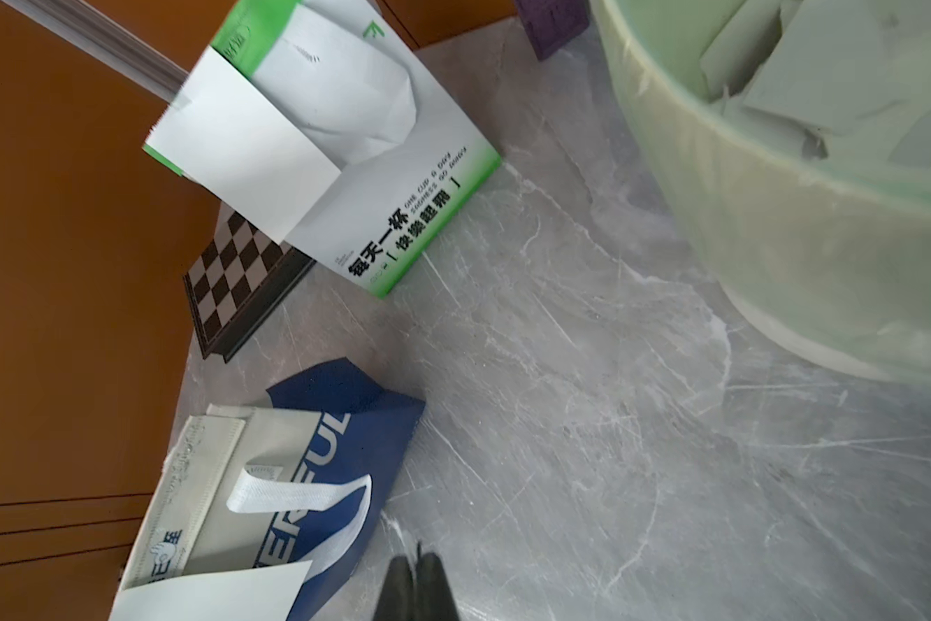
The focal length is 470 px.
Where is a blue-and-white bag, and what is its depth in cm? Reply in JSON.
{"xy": [339, 427], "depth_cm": 34.6}
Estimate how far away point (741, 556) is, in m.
0.328
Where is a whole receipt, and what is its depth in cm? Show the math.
Location: (242, 145)
Endpoints: (216, 194), (276, 108)
Apparent size = √((276 - 216)² + (194 - 108)²) = 105 px
Real size ≈ 8.6 cm
Distance = focal length · real size / apparent size = 470 · 8.6 / 105 = 38.5 cm
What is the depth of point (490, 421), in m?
0.453
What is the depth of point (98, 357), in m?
0.709
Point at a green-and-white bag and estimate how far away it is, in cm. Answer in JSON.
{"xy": [414, 192], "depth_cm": 47.4}
